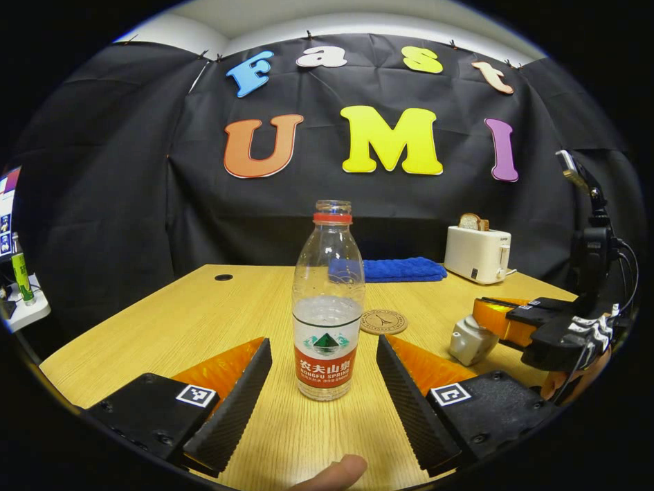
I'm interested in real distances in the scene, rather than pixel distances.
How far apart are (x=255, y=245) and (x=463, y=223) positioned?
67.9 cm

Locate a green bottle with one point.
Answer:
[19, 269]

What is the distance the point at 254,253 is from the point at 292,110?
1.991ft

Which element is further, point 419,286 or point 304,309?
point 419,286

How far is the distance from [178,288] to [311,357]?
456mm

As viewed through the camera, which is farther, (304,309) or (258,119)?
(258,119)

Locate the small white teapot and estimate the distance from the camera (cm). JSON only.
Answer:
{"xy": [466, 341], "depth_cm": 20.0}

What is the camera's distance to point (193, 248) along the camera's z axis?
2.338ft

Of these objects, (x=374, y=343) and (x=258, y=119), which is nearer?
(x=374, y=343)

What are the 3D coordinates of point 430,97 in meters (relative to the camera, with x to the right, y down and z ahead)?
(0.397, -0.652, 0.585)

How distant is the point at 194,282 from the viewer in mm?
498

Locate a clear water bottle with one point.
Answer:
(328,302)

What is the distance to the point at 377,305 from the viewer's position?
1.343ft

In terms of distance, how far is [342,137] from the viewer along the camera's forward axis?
652mm

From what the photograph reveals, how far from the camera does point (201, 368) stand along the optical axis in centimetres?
8.9

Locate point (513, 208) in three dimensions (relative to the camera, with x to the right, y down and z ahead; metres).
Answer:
(0.701, -0.165, 0.592)

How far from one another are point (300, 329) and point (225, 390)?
9.3cm

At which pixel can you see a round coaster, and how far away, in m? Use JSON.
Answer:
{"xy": [383, 321], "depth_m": 0.337}

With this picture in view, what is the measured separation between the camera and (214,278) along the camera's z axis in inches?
21.22

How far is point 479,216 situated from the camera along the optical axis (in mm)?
629

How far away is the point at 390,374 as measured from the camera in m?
0.11
